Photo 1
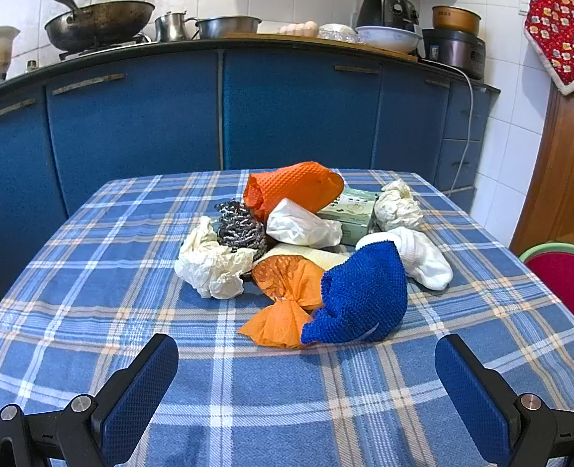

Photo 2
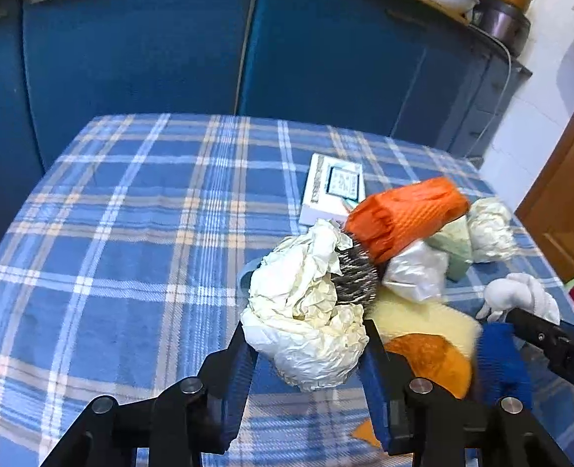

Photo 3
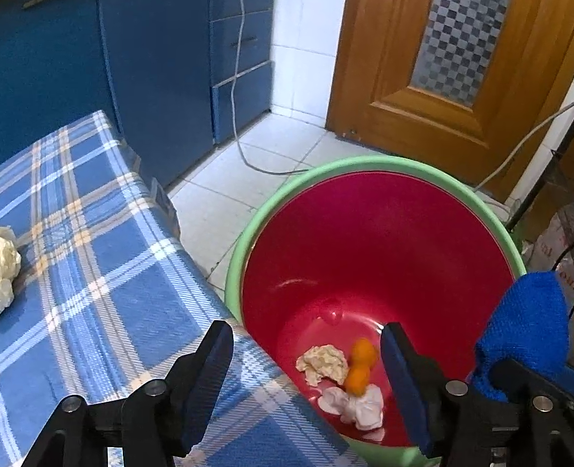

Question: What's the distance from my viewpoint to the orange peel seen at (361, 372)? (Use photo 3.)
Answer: That's 34.3 cm.

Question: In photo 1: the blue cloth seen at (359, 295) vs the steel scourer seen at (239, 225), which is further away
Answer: the steel scourer

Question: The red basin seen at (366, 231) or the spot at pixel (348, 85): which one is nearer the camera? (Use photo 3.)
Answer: It looks like the red basin seen at (366, 231) is nearer.

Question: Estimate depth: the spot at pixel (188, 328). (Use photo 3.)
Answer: 14.3 cm, roughly.

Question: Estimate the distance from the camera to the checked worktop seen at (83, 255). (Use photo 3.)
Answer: Around 16.8 cm.

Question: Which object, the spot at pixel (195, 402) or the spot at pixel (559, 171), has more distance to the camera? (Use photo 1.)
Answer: That would be the spot at pixel (559, 171).

